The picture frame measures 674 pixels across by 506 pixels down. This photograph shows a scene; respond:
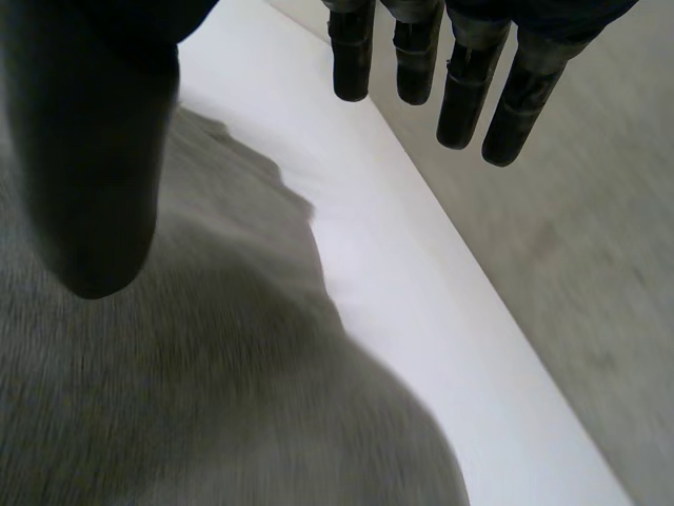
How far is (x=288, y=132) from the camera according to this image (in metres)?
0.47

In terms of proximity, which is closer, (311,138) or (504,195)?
(311,138)

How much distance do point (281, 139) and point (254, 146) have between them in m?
0.06

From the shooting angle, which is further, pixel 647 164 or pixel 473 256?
pixel 473 256

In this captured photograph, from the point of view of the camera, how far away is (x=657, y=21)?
21.22 inches

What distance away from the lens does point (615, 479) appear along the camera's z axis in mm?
527

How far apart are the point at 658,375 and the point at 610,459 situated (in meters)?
0.13

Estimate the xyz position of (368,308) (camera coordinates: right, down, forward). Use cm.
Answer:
(3.0, 5.1, 36.2)

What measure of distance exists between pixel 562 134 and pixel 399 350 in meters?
0.45

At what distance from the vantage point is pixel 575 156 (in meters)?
0.59

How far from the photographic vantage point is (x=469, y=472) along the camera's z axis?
32.1 cm

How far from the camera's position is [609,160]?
0.56 metres

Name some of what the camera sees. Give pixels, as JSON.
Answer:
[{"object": "towel", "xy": [211, 401]}]

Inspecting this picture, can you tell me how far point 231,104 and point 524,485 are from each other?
0.45m

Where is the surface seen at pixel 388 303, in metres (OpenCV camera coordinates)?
(0.051, 0.050, 0.390)

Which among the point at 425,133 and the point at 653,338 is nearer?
the point at 653,338

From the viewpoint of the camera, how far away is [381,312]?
372mm

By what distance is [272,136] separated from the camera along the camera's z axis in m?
0.43
